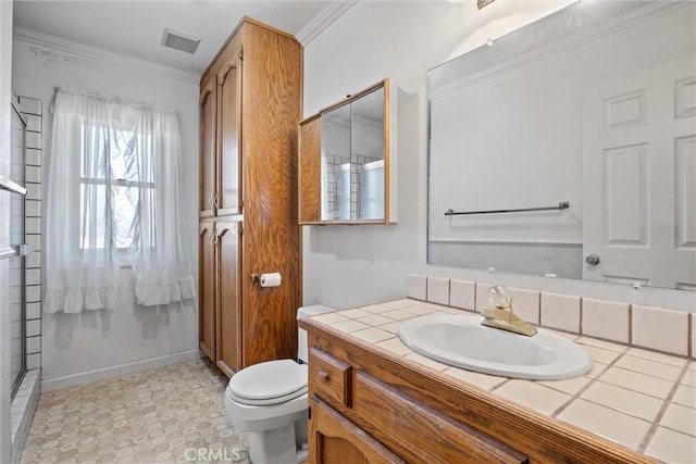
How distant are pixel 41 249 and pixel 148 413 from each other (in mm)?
1330

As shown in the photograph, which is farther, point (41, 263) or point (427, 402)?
point (41, 263)

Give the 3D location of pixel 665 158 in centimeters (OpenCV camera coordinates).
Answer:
(78, -18, 81)

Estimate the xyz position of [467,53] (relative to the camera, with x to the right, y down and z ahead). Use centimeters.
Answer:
(45, -68, 125)

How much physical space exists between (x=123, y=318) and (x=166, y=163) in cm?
125

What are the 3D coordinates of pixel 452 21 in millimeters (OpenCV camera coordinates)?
(416, -837, 1300)

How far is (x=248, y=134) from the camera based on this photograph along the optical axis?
1999 millimetres

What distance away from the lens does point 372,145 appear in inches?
62.0

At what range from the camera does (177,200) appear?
8.56 feet

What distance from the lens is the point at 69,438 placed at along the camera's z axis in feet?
5.75

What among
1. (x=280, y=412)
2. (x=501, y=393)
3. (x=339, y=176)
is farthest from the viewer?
(x=339, y=176)

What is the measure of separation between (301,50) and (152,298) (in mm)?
2109

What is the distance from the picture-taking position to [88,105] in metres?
2.32

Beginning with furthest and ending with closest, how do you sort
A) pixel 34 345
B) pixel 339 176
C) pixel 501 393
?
pixel 34 345 → pixel 339 176 → pixel 501 393

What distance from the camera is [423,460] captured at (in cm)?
70

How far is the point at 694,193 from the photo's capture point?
0.77m

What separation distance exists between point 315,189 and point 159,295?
5.16 ft

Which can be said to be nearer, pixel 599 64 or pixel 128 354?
pixel 599 64

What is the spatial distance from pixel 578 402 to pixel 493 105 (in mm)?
981

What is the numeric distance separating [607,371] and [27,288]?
305cm

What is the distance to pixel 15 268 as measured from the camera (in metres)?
1.90

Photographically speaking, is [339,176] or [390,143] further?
[339,176]

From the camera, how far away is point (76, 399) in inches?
85.0
